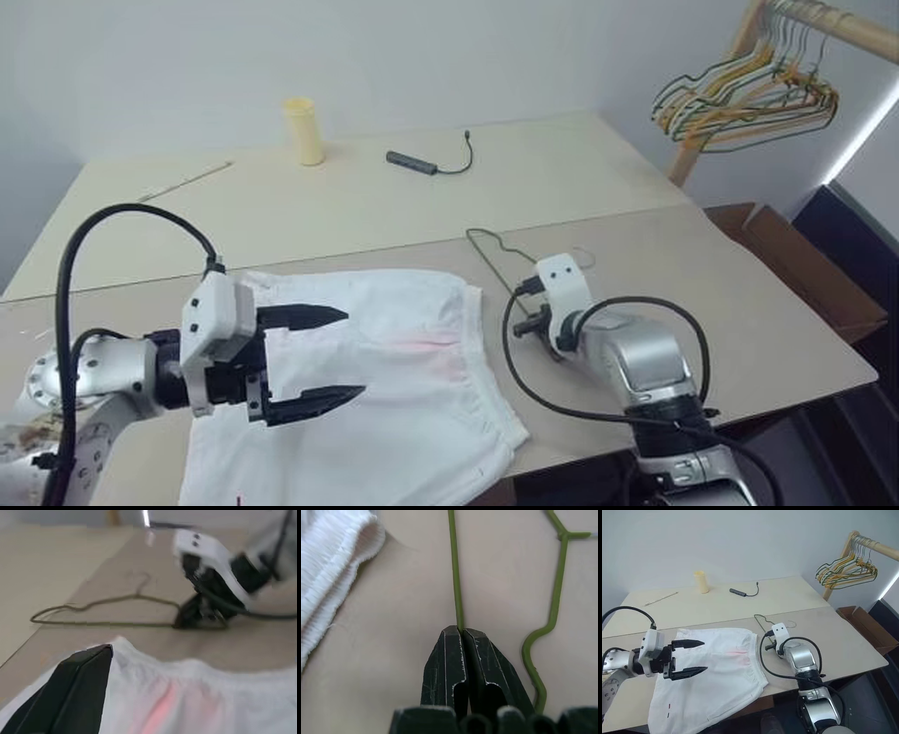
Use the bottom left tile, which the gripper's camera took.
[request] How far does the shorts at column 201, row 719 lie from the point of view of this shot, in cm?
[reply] 25.4 cm
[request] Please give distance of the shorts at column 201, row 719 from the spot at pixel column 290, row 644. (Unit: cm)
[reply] 15.8 cm
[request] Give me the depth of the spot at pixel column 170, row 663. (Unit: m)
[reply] 0.327 m
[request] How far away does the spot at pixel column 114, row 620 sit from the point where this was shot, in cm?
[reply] 42.4 cm
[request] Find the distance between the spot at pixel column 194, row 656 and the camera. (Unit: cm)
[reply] 33.6 cm
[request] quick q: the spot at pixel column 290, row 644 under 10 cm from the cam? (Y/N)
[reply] N
